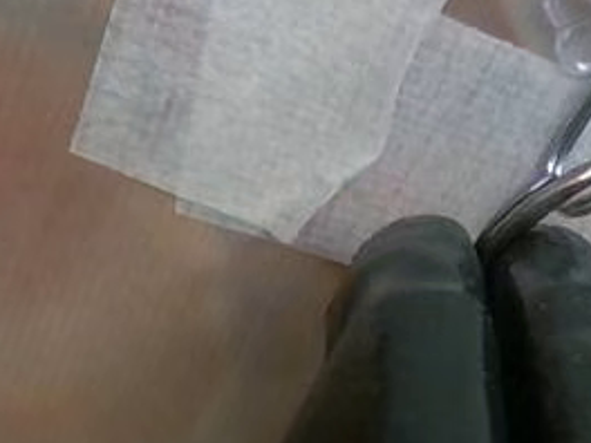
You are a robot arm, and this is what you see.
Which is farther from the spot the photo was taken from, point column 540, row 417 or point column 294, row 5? point column 294, row 5
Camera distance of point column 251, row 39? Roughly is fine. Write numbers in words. ten centimetres
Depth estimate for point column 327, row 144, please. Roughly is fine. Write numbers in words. eleven centimetres
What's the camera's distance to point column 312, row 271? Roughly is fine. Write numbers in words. eleven centimetres
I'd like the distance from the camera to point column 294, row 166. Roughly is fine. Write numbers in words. eleven centimetres
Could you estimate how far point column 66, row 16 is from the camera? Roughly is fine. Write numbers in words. ten centimetres
